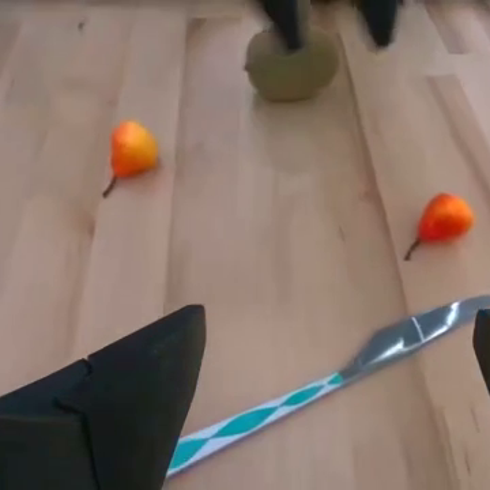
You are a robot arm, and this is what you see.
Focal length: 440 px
The z-distance from the camera to the teal-patterned handle is 20.3cm.
Along the gripper's pointing direction, the olive-brown oval fruit lies ahead of the fingertips by 25.3cm.
Measured against the claw, the teal-patterned handle lies left.
Looking through the wrist camera, the vertical separation between the gripper's forward line and the teal-patterned handle is 10.0cm down.
In the plane normal to the approach direction, the tool must move to align with the olive-brown oval fruit by 2.3cm left and 6.1cm up.
